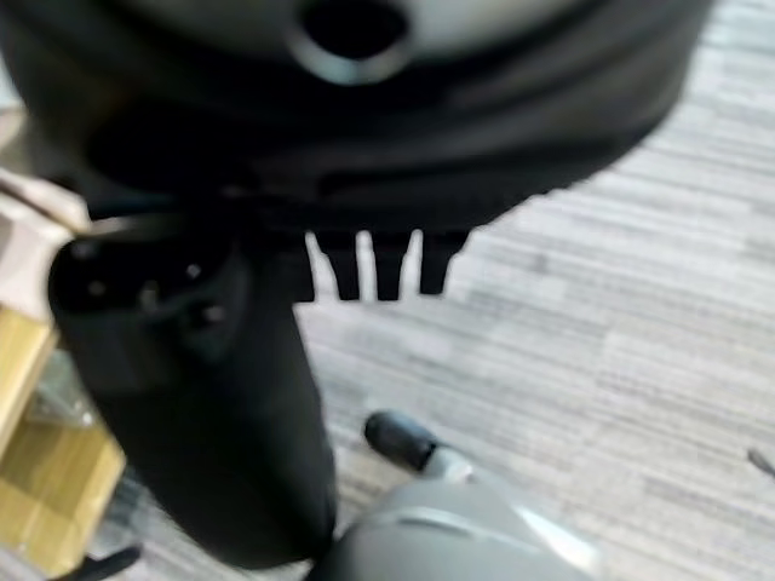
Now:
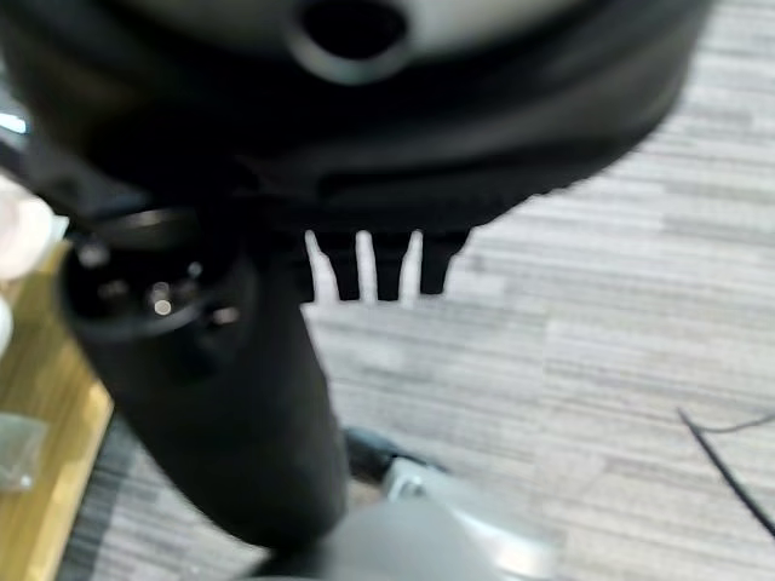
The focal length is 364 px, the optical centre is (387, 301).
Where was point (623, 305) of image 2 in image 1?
[689, 327]
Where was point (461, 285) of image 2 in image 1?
[520, 284]
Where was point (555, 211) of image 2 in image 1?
[631, 218]
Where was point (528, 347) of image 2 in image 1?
[581, 357]
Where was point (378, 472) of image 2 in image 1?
[417, 460]
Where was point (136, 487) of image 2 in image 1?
hidden
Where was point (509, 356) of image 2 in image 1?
[560, 363]
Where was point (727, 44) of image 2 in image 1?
out of view
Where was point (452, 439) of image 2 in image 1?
[491, 437]
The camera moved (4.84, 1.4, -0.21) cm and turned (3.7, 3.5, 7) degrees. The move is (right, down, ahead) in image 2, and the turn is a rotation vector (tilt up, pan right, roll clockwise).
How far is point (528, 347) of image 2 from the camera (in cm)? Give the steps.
Same point in image 1: (581, 357)
Lens distortion: small
Without the rotation = (581, 357) rotated by (-3.7, -3.5, -7) degrees = (562, 357)
Disparity in x = 562 - 528 = 34 px
Pixels from centre = 562 - 387 = 175 px
Depth = (focal length * move right - pixels from centre * move ahead) / disparity = (364 * 4.84 - 175 * (-0.21)) / 34 = (1761.76 - (-36.75)) / 34 = 1798.51 / 34 = 52.9 cm
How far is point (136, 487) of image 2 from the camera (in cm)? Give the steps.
Same point in image 1: hidden, so can't triangulate
Depth ~ 56.4 cm
